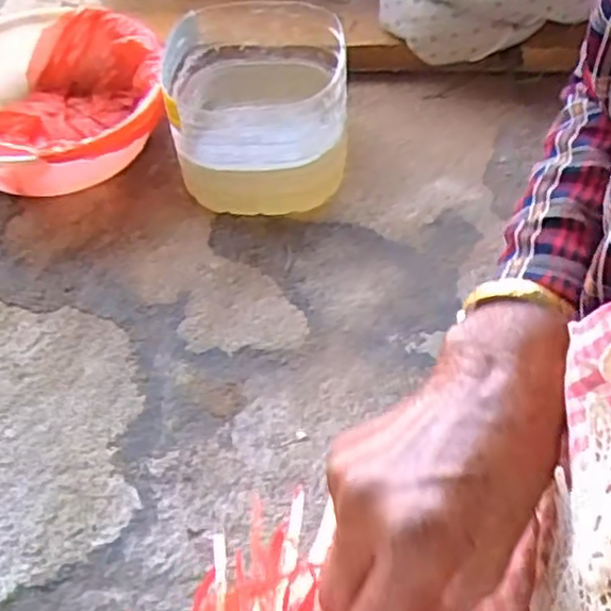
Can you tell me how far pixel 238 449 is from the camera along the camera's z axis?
2.823 ft

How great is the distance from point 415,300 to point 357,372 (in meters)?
0.13

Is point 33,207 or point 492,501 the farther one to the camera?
point 33,207

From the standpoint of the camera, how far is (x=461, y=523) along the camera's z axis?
0.836ft

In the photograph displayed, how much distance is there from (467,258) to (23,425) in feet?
1.99

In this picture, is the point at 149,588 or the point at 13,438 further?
the point at 13,438

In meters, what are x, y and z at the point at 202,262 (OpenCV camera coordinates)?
(-0.143, -0.061, 1.027)

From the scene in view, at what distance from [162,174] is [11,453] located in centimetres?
45.4

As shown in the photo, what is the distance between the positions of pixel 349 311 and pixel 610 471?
732 millimetres

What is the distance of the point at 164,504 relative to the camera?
2.685 feet

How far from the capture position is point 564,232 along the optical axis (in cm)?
33.1

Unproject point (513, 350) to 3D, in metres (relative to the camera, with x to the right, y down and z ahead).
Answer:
(0.085, 0.018, 0.300)

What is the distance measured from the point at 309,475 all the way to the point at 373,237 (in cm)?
36.1

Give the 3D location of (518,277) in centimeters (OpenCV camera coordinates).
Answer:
(9.6, -1.3, 32.5)

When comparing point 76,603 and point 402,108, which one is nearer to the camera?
point 76,603

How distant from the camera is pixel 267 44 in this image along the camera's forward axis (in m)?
1.14

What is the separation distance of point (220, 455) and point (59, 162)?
0.45m

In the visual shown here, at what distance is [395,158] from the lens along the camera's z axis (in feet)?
3.70

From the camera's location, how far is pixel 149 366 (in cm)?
92.7

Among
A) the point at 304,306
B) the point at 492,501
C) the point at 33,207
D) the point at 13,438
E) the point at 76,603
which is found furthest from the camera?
the point at 33,207

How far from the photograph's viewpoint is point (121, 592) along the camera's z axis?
0.77 meters

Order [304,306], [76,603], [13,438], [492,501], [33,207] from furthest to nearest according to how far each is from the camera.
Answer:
[33,207]
[304,306]
[13,438]
[76,603]
[492,501]

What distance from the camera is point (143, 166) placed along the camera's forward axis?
1.10 m
